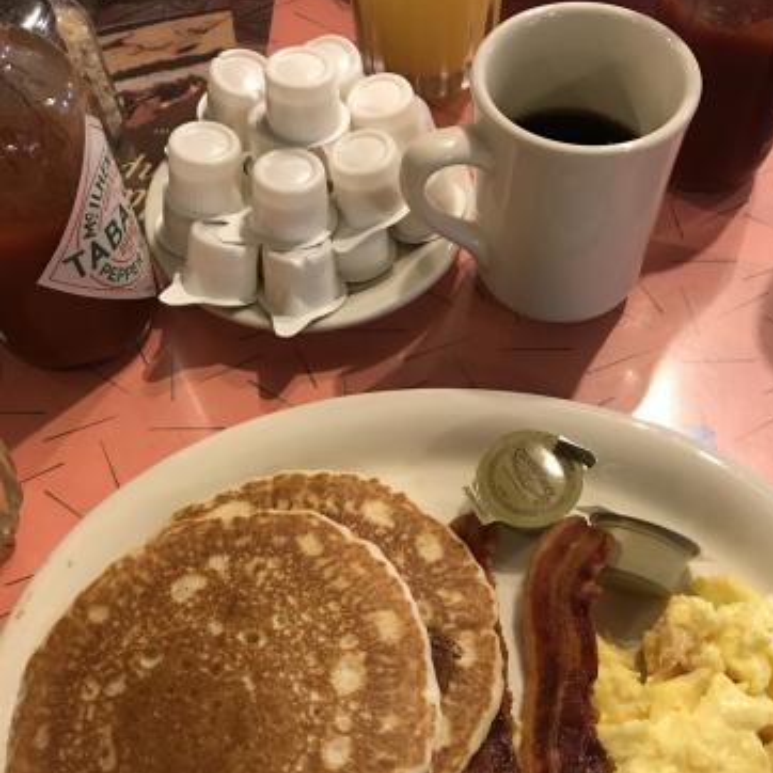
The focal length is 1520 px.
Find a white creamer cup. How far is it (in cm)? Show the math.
Position in the image: (366, 178)
Edges: (359, 131), (372, 225)
Span in the image = sqrt((372 - 359)^2 + (225 - 131)^2) = 95 px
Real span: about 3.6 cm
Depth = focal length * real span / span in the image = 1520 * 3.6 / 95 = 57.6 cm
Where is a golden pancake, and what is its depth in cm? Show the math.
Position in the image: (428, 581)
Edges: (317, 475), (492, 718)
Span in the image = sqrt((492 - 317)^2 + (718 - 475)^2) = 299 px
Real span: about 10.3 cm
Depth = focal length * real span / span in the image = 1520 * 10.3 / 299 = 52.4 cm
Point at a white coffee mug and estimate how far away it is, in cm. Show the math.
Position in the image: (564, 186)
Edges: (509, 306), (616, 7)
Span in the image = sqrt((616 - 509)^2 + (306 - 7)^2) = 318 px
Real span: about 11.7 cm
Depth = focal length * real span / span in the image = 1520 * 11.7 / 318 = 55.9 cm
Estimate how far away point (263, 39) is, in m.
0.71
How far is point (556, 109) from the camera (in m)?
0.59
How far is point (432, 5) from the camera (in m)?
0.66
